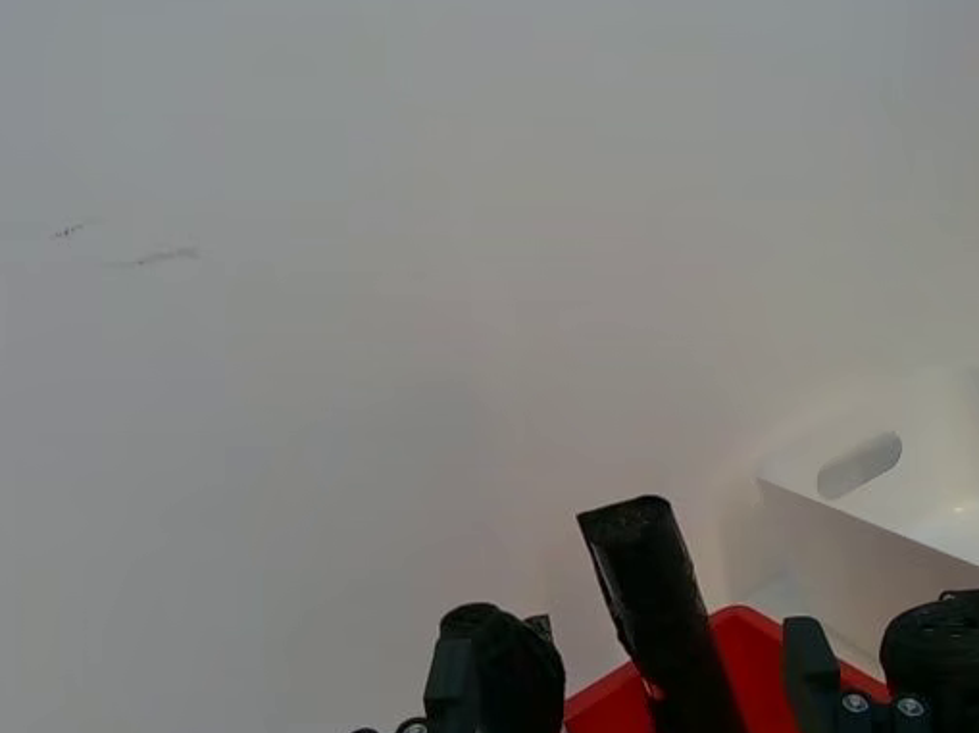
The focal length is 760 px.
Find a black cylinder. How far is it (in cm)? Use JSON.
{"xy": [635, 539], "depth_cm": 35.6}
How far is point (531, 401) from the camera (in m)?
0.470
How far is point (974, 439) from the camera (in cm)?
57.2
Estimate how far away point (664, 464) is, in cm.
52.0
